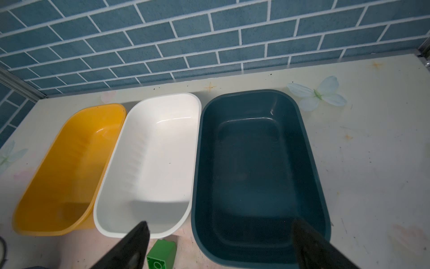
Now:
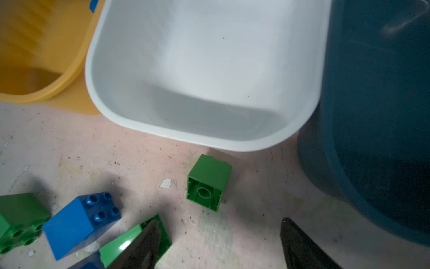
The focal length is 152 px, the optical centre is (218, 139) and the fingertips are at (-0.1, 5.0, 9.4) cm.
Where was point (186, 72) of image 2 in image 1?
[151, 187]
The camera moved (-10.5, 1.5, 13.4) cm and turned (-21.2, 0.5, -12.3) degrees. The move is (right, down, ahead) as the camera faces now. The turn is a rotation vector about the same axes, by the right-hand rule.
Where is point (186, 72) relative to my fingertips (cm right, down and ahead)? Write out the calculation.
Match in image 1: (151, 187)
Lens distortion: small, but non-square pixels can throw off triangulation
Estimated depth ≈ 17.1 cm
Right of the camera ≈ -3.6 cm
Down from the camera ≈ -7.1 cm
From the fingertips = (right, down, depth) − fingertips = (-3.6, -7.1, 17.1) − (-0.1, 5.0, 9.4) = (-3.5, -12.1, 7.7) cm
Is that point where the fingertips would close? no
